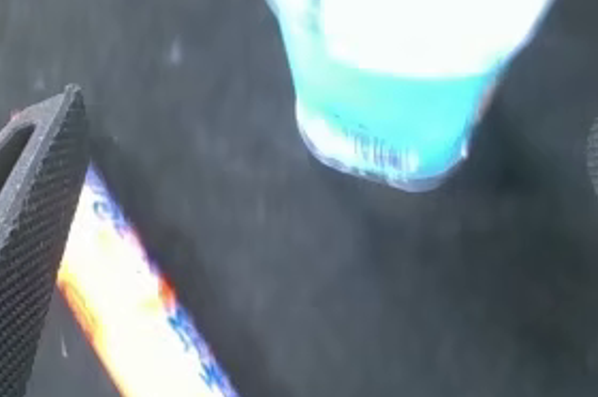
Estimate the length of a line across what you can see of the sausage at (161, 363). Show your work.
True size ≈ 2.9 cm
Opposite edges: (117, 391), (201, 339)
Size in the image = √((201 − 117)² + (391 − 339)²) = 99 px
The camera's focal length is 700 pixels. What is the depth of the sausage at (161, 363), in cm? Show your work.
Distance from the camera = focal length × true size / size in the image = 700 × 2.9 / 99 = 20.5 cm
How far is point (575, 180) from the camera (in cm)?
22.7
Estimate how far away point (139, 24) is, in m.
0.262
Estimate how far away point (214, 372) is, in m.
0.208
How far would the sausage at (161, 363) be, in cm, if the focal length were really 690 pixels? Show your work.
Distance from the camera = focal length × true size / size in the image = 690 × 2.9 / 99 = 20.2 cm
